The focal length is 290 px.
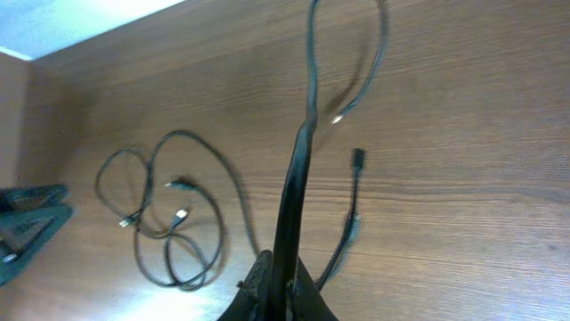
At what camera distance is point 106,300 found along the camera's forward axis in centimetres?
59.0

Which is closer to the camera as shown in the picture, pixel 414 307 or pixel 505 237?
pixel 505 237

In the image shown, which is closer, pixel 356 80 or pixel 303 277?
pixel 303 277

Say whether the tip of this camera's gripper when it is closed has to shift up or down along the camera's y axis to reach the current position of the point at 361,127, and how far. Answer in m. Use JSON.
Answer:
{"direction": "up", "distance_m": 0.082}

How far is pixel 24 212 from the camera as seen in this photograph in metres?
0.279

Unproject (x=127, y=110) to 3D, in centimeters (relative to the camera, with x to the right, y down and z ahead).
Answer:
(-34.5, -11.1, 64.1)

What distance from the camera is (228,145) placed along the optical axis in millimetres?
508

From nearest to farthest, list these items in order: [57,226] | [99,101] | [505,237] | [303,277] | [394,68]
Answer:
[303,277] → [57,226] → [505,237] → [394,68] → [99,101]

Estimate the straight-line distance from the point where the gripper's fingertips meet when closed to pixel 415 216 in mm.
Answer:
323

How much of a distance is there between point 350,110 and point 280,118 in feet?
0.374

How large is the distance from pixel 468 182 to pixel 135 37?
2.354 feet

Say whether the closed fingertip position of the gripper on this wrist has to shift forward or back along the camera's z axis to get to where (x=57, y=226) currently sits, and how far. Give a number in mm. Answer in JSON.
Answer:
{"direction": "forward", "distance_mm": 206}

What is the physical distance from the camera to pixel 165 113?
1.926 ft

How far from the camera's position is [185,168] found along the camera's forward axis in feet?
1.783

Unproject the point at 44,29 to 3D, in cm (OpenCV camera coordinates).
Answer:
(-59.2, -32.4, 71.4)

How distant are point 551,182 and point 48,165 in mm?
1006

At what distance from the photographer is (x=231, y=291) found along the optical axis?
0.468 metres

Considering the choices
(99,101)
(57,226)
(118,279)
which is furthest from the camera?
(99,101)

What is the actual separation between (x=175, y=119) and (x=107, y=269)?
0.348 metres

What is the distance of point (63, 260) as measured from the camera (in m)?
0.668

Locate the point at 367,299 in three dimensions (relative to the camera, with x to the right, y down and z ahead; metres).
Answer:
(0.112, 0.183, 0.379)

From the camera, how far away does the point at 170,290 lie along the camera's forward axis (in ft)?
1.710

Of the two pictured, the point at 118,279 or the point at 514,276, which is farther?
the point at 118,279

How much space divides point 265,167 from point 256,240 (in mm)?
117

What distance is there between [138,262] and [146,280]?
1.57 inches

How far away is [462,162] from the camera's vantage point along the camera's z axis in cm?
35.3

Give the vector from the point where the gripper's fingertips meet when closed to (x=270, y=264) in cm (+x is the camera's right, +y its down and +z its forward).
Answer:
(-0.3, -0.5, -1.3)
